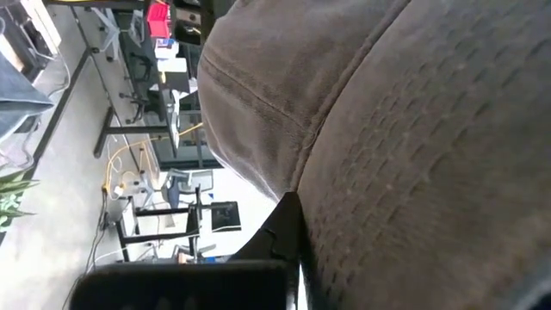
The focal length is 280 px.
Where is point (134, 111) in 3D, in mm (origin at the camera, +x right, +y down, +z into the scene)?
(-2252, -676, 4277)

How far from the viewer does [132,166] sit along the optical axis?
159.11 inches

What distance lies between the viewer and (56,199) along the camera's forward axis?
223.6 centimetres

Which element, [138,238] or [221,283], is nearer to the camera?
[221,283]

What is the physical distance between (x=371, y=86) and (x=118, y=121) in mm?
4150

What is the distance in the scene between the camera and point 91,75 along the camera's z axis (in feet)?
9.780

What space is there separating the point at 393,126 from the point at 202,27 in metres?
0.257

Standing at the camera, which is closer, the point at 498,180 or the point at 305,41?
the point at 498,180

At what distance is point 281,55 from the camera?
0.356 feet

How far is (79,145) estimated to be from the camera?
2.657 metres

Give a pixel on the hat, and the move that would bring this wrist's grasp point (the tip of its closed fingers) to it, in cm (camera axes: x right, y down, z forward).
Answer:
(387, 129), offset (1.6, -2.5, -4.0)

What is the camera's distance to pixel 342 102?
0.283ft

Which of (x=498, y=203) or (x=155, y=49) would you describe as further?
(x=155, y=49)

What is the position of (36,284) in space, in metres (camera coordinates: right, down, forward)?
(-1.718, 0.908, 1.944)

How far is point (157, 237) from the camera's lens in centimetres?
329.9

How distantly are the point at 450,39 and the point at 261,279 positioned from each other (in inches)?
2.65

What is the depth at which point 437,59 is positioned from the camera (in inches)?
2.56

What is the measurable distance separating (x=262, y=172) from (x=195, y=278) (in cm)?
8.8
